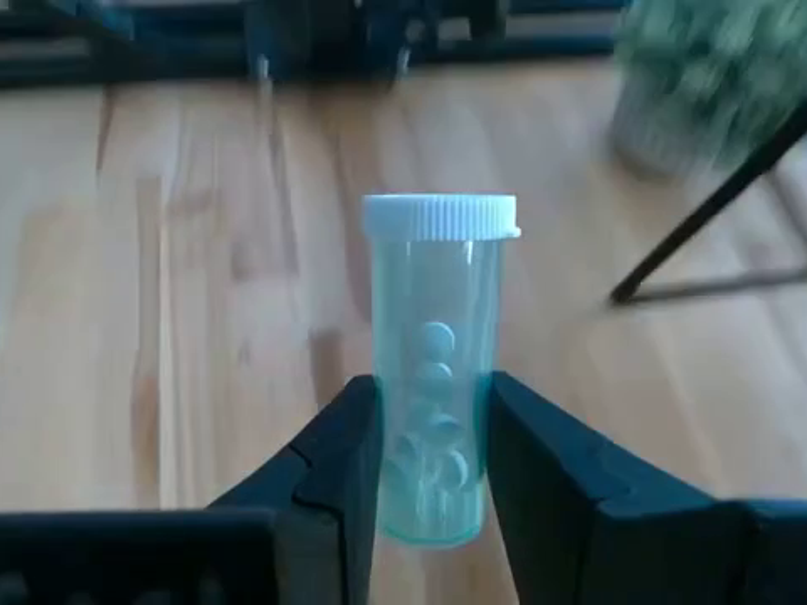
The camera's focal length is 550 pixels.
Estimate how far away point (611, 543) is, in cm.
5.6
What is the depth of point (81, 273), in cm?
33.8
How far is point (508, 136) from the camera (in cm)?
41.8
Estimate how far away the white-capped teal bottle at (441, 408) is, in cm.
9.8
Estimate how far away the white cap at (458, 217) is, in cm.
9.4
